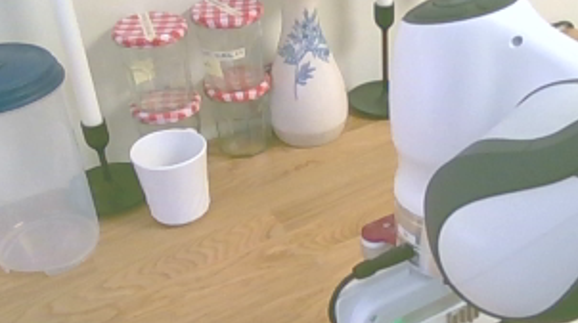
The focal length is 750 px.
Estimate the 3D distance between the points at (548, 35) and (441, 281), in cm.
18.1
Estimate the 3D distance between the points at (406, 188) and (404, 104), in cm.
6.2
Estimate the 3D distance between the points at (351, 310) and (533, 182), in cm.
20.3
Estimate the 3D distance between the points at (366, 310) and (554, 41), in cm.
20.3
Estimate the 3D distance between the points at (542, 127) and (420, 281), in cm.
17.4
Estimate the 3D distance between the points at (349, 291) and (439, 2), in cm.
18.9
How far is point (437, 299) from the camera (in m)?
0.525
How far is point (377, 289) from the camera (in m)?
0.500
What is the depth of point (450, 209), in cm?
36.3
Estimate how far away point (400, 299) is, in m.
0.501
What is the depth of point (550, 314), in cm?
35.6
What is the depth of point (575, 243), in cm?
33.1
